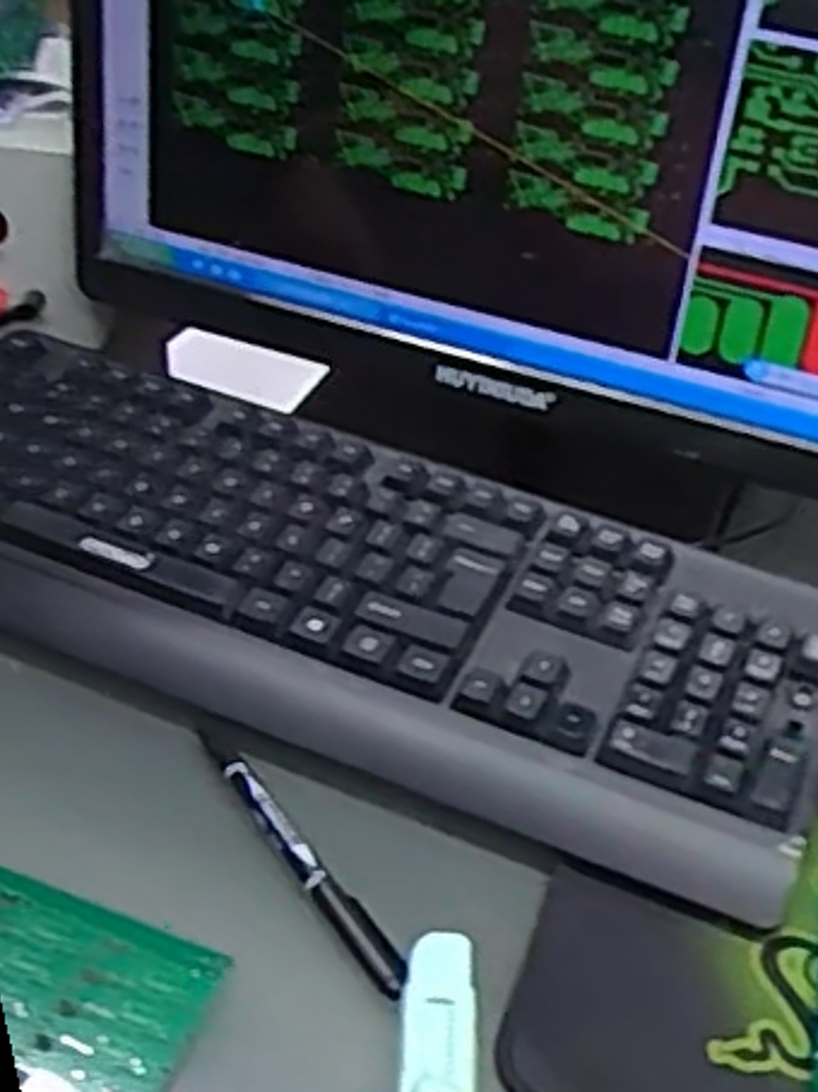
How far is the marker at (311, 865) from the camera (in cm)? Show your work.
Opposite edges: (207, 732), (402, 992)
True span across the view ≈ 11.8 cm
Span in the image = √((402 - 207)² + (992 - 732)²) = 325 px
Focal length ≈ 1360 px
Depth = focal length × true span / span in the image = 1360 × 11.8 / 325 = 49.4 cm
